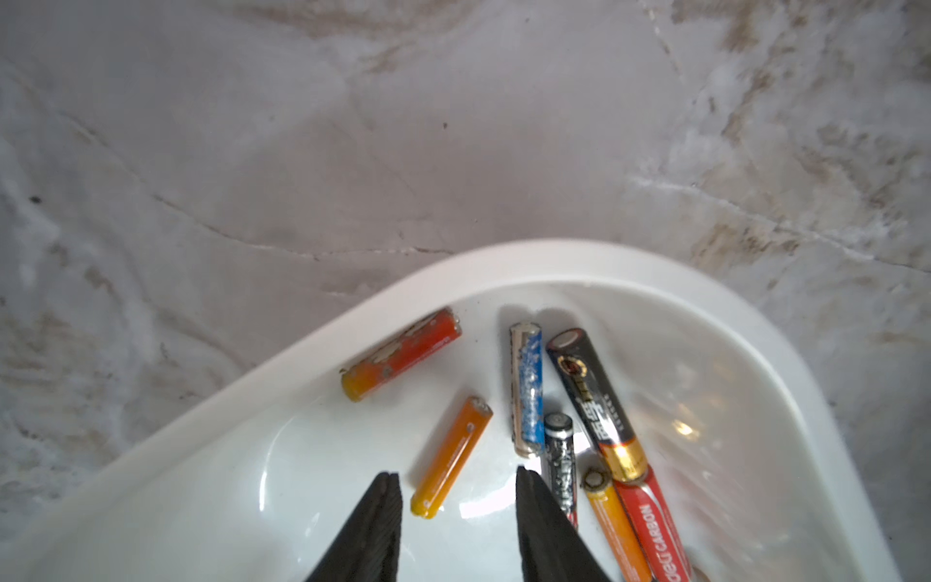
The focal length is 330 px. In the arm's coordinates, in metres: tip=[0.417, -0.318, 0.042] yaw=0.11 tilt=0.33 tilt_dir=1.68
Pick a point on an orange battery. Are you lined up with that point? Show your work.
Orange battery: at (473, 417)
Where the gripper would land: (460, 442)
Error right in the image: about 0.005 m
Error up in the image: about 0.009 m
Image right, in the arm's axes = (cos(yaw), sin(yaw)) = (cos(0.11), sin(0.11)) = (0.994, 0.110)
Image up, in the arm's axes = (-sin(yaw), cos(yaw)) = (-0.110, 0.994)
Move = error right * image right + error up * image up = 0.005 * (0.994, 0.110) + 0.009 * (-0.110, 0.994) = (0.004, 0.009) m
New position = tip + move = (0.417, -0.318) + (0.004, 0.009) = (0.421, -0.309) m
Distance to move = sqrt(0.004^2 + 0.009^2) = 0.010 m
Lined up (within 0.02 m)? 0.010 < 0.02, so yes
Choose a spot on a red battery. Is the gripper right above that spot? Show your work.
Red battery: at (641, 495)
Where the gripper would land: (460, 442)
Error right in the image: about 0.063 m
Error up in the image: about -0.015 m
Image right, in the arm's axes = (cos(yaw), sin(yaw)) = (cos(0.11), sin(0.11)) = (0.994, 0.110)
Image up, in the arm's axes = (-sin(yaw), cos(yaw)) = (-0.110, 0.994)
Move = error right * image right + error up * image up = 0.063 * (0.994, 0.110) + (-0.015) * (-0.110, 0.994) = (0.064, -0.008) m
New position = tip + move = (0.417, -0.318) + (0.064, -0.008) = (0.481, -0.326) m
Distance to move = sqrt(0.064^2 + (-0.008)^2) = 0.064 m
Lined up (within 0.02 m)? 0.064 >= 0.02, so no
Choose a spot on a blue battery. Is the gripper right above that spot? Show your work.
Blue battery: at (525, 332)
Where the gripper would land: (460, 442)
Error right in the image: about 0.022 m
Error up in the image: about 0.038 m
Image right, in the arm's axes = (cos(yaw), sin(yaw)) = (cos(0.11), sin(0.11)) = (0.994, 0.110)
Image up, in the arm's axes = (-sin(yaw), cos(yaw)) = (-0.110, 0.994)
Move = error right * image right + error up * image up = 0.022 * (0.994, 0.110) + 0.038 * (-0.110, 0.994) = (0.018, 0.040) m
New position = tip + move = (0.417, -0.318) + (0.018, 0.040) = (0.435, -0.278) m
Distance to move = sqrt(0.018^2 + 0.040^2) = 0.044 m
Lined up (within 0.02 m)? 0.044 >= 0.02, so no
